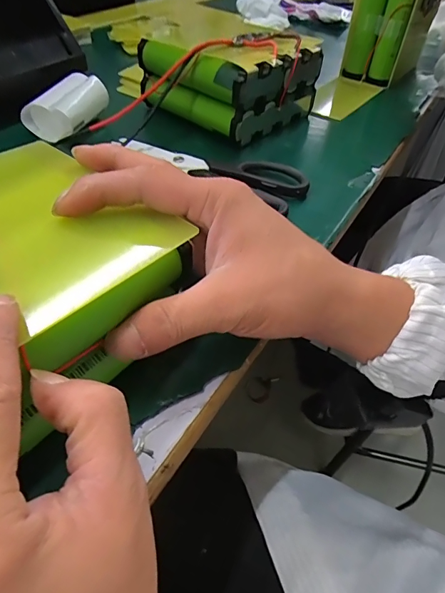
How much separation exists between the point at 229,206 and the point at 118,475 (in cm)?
12.2

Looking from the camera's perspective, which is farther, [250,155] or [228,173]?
[250,155]

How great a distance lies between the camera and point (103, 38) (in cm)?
62.9

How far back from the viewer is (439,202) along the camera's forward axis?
585 millimetres

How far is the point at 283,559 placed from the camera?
0.316 m

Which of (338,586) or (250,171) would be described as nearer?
(338,586)

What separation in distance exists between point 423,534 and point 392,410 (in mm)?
167

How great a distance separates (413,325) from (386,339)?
0.61 inches

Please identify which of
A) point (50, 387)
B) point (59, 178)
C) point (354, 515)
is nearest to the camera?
point (50, 387)

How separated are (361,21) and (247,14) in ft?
1.012

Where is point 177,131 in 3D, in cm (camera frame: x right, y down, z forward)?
(-4.7, -17.5, 42.8)

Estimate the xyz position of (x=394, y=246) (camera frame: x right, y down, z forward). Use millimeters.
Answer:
(259, -74, 606)

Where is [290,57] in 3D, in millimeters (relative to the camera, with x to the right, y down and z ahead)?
(65, -229, 387)

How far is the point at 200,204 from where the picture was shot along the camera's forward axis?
19.1 centimetres

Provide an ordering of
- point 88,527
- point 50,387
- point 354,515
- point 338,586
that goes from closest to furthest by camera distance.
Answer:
point 88,527, point 50,387, point 338,586, point 354,515

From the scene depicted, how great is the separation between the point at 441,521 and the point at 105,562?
1043 millimetres

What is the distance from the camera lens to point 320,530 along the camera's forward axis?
1.065 feet

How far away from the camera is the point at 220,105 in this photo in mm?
386

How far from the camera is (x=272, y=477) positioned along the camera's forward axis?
0.403 metres

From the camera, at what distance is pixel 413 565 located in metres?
0.294

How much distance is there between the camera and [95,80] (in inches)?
15.60

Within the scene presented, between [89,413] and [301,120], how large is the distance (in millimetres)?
420

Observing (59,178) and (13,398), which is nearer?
(13,398)
